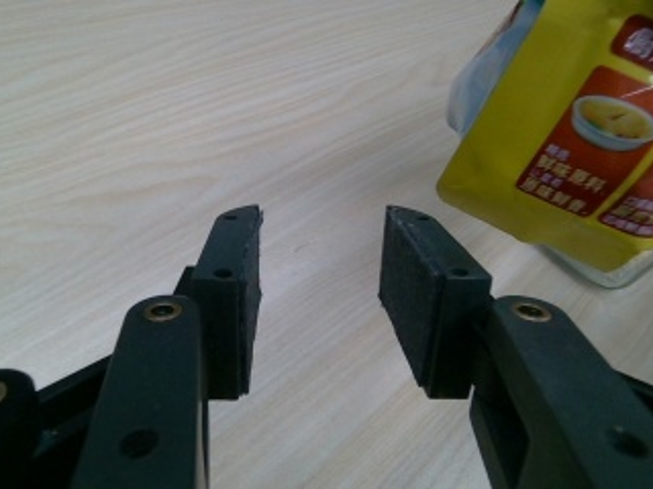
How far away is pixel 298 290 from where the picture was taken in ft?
0.623

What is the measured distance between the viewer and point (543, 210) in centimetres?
14.5

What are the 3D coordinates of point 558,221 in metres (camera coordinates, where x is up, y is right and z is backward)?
(0.007, 0.073, -0.146)

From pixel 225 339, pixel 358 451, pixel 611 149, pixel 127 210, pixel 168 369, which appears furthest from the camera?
pixel 127 210

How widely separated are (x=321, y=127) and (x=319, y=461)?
0.190 meters

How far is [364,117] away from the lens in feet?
0.952

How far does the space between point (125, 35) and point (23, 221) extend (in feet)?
0.570

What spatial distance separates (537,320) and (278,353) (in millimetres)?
112

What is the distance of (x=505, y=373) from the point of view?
0.230ft

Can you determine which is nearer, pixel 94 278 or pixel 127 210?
pixel 94 278

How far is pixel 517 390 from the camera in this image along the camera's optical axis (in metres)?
0.066

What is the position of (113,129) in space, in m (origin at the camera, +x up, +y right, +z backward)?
(0.062, -0.114, -0.228)

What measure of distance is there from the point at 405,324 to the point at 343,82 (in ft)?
0.833

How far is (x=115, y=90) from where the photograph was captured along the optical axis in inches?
9.87

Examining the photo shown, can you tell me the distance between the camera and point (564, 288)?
8.99 inches

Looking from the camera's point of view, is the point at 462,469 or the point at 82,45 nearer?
the point at 462,469

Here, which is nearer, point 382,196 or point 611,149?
point 611,149

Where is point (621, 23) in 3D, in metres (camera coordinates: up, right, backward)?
(0.056, 0.075, -0.118)

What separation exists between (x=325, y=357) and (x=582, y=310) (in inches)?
5.25

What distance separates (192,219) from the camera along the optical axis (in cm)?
20.1

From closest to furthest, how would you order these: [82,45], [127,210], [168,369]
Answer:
1. [168,369]
2. [127,210]
3. [82,45]

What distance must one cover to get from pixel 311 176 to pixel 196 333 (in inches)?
7.13

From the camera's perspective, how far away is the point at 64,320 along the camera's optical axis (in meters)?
0.156
